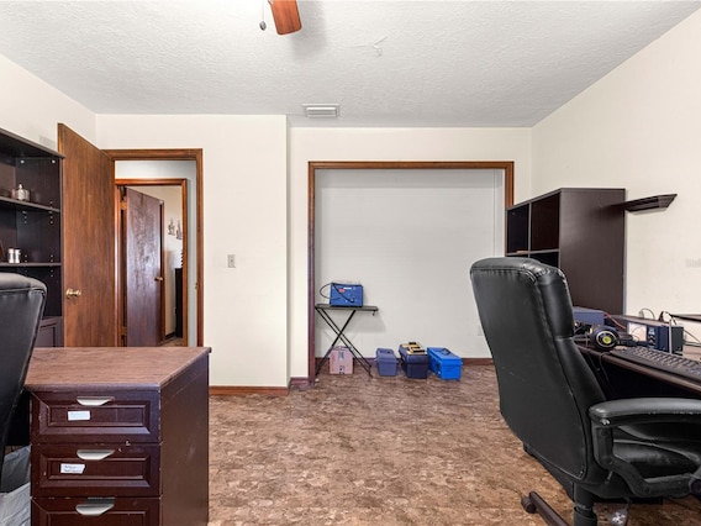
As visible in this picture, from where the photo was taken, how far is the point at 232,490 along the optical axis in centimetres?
170

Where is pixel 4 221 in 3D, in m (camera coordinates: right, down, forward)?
(-2.22, -0.27, 2.00)

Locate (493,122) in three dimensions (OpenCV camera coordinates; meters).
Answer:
(1.35, -1.34, 3.23)

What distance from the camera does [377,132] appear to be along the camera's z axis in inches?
130

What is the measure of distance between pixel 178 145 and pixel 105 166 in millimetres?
620

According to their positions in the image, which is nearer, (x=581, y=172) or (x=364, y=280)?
(x=581, y=172)

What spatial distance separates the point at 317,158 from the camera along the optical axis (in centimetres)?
328

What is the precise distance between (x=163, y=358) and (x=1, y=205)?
1706 mm

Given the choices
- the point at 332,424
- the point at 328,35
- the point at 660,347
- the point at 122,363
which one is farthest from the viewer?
the point at 332,424

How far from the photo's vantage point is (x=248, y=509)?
1.57m

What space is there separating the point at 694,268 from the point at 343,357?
9.18 feet

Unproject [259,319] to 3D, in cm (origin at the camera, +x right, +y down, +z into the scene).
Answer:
(-85, 52, 301)

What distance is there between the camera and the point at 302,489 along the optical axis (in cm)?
173

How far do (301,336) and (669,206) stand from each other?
9.30 feet

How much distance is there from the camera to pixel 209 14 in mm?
1726

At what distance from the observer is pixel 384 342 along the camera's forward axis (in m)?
4.07

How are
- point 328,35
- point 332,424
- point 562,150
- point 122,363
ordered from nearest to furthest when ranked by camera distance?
point 122,363 < point 328,35 < point 332,424 < point 562,150

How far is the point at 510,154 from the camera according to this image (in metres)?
3.38

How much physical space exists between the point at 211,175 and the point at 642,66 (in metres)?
3.24

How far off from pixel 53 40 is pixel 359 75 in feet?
6.25

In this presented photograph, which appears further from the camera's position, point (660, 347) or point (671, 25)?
point (671, 25)

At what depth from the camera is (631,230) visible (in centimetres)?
224

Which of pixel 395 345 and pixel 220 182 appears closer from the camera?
pixel 220 182
